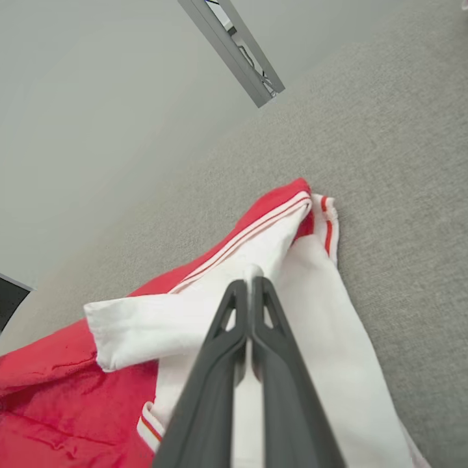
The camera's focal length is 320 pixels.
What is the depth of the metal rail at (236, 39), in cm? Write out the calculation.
Physical size ≈ 6.9 cm
Endpoints: (218, 54), (249, 30)
Size in the image = √((249 - 218)² + (54 - 30)²) = 39 px
Depth = focal length · physical size / size in the image = 320 · 6.9 / 39 = 56.6 cm
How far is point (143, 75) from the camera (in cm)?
62.3
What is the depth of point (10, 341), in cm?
54.8
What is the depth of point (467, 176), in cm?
15.5
